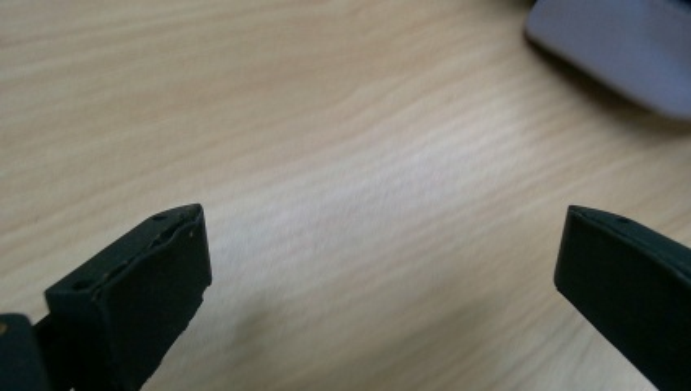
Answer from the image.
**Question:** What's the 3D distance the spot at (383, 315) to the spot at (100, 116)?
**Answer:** Between the spot at (383, 315) and the spot at (100, 116), the distance is 13.7 cm.

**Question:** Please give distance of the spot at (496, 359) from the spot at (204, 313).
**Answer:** The spot at (496, 359) and the spot at (204, 313) are 9.1 cm apart.

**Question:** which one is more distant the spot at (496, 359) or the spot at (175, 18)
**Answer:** When the spot at (496, 359) and the spot at (175, 18) are compared by camera distance, the farther is the spot at (175, 18).

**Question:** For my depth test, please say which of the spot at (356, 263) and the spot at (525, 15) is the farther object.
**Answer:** Checking the spot at (356, 263) against the spot at (525, 15), the farther from the camera turns out to be the spot at (525, 15).

